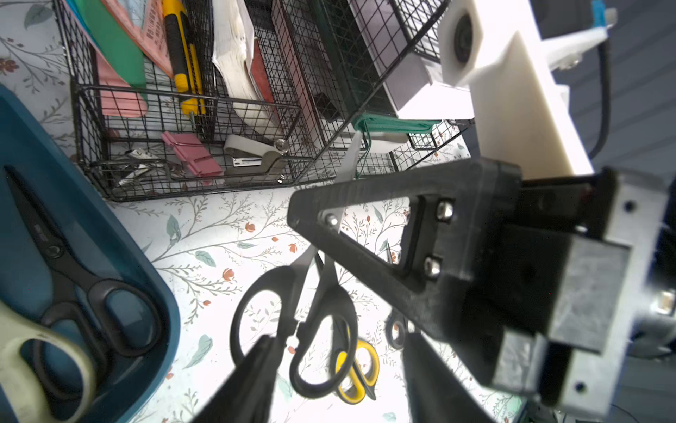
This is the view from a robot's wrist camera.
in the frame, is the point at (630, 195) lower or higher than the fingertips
higher
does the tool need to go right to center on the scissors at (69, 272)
no
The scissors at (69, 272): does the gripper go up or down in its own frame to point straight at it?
down
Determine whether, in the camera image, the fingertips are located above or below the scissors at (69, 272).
below
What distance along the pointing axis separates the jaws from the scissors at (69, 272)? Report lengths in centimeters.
8.0 centimeters
